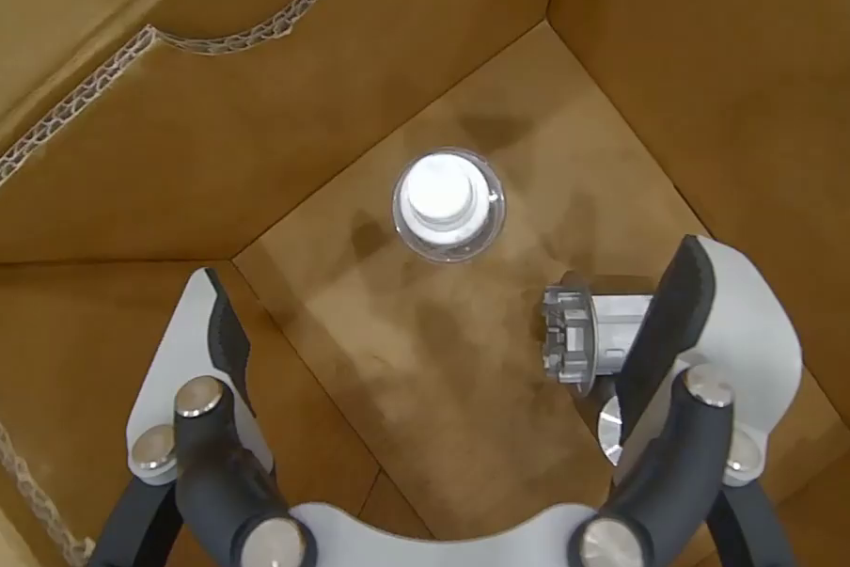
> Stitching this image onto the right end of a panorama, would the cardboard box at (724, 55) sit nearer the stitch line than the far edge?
No.
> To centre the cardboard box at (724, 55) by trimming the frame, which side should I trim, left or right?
Left.
